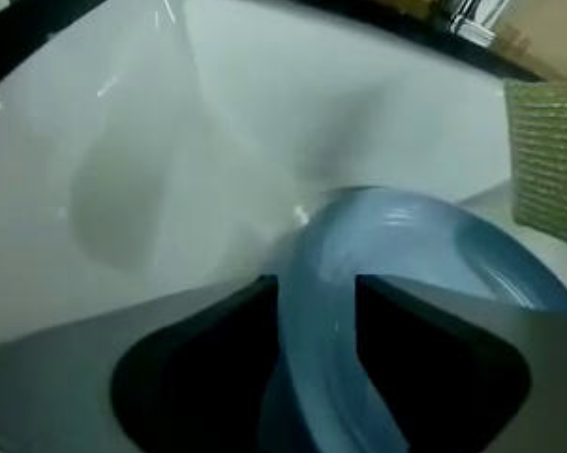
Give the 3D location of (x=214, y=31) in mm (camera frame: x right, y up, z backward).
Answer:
(-40, 103, -128)

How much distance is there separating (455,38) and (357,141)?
0.095 m

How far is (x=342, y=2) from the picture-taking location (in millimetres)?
115

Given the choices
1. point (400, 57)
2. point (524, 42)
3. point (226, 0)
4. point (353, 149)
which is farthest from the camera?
point (524, 42)

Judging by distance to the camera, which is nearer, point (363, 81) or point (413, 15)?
point (413, 15)

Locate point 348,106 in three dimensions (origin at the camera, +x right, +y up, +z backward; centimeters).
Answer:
(4.2, 7.6, -16.7)

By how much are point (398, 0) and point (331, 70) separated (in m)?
0.070

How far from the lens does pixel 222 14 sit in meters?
0.121

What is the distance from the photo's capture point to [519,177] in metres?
0.128

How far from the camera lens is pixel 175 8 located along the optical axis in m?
0.113

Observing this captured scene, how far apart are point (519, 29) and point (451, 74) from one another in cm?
19.2

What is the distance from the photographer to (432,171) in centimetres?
21.2

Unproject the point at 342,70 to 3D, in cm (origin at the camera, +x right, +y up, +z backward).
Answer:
(3.5, 9.2, -14.9)

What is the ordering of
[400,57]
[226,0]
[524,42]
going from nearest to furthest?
1. [226,0]
2. [400,57]
3. [524,42]

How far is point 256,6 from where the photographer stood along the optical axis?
0.391 ft

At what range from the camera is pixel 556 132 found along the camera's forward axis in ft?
0.317

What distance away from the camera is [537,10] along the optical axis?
0.175 m

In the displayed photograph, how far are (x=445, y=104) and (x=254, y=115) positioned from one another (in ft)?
0.447

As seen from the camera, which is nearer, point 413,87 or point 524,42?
point 413,87

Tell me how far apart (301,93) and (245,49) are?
0.143 ft

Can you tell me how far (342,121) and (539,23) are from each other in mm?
289

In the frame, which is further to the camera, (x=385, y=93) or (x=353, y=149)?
(x=353, y=149)

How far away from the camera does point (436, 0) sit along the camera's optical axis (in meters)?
0.164
